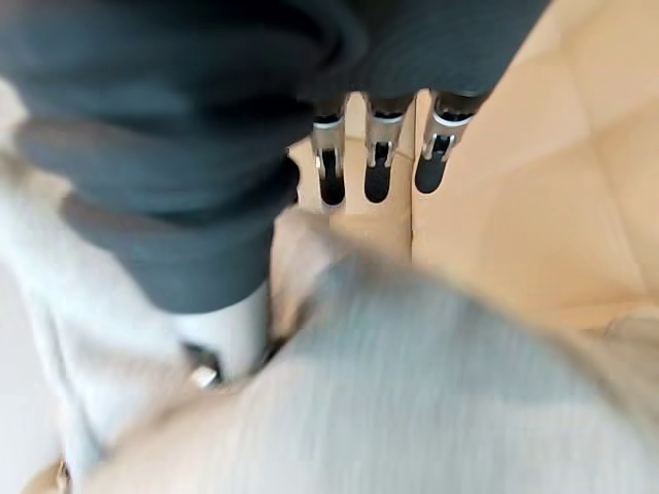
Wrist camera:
Camera distance of the spot at column 249, row 265? Report lengths in cm. Leave out the unit.
7.3
Camera distance of the spot at column 122, row 70? Report lengths in cm. Leave out the unit.
3.7
Camera distance of the spot at column 609, row 263? Report lengths in cm. Leave out the unit.
32.0
Camera distance of the spot at column 600, row 168? Report lengths in cm. Leave out the unit.
35.3
Camera distance of the spot at column 459, row 131? Report lengths in cm. Leave out the unit.
13.2
Camera distance of the spot at column 636, row 388? Report lengths in cm. Leave out the unit.
10.2
